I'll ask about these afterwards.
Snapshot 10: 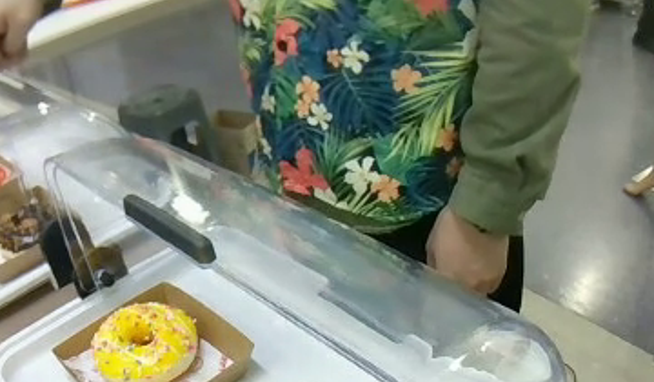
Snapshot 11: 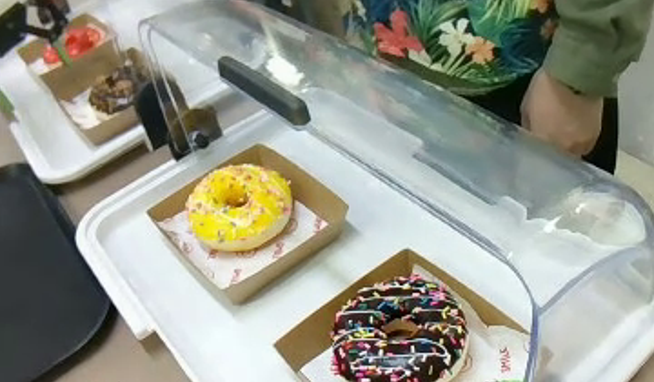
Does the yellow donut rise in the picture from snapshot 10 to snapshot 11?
yes
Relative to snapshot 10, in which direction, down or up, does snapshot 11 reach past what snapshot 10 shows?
down
